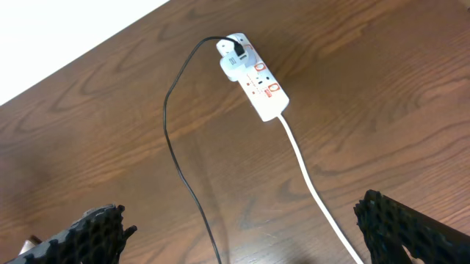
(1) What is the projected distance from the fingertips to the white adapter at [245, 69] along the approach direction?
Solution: 41.0 cm
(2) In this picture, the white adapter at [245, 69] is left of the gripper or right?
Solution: right
